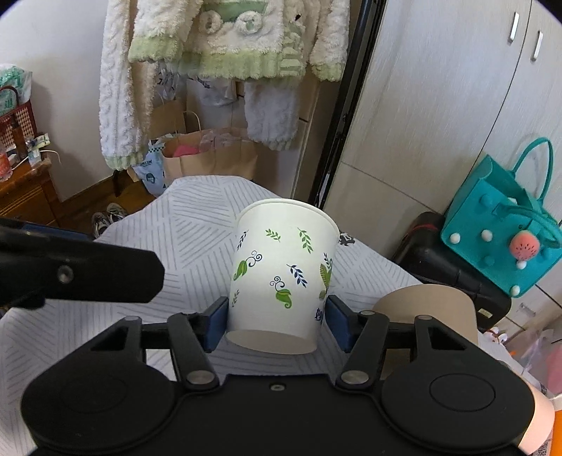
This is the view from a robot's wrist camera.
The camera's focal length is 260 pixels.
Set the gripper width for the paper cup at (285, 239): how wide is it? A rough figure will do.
5 centimeters

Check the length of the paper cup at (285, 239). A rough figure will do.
8 centimeters

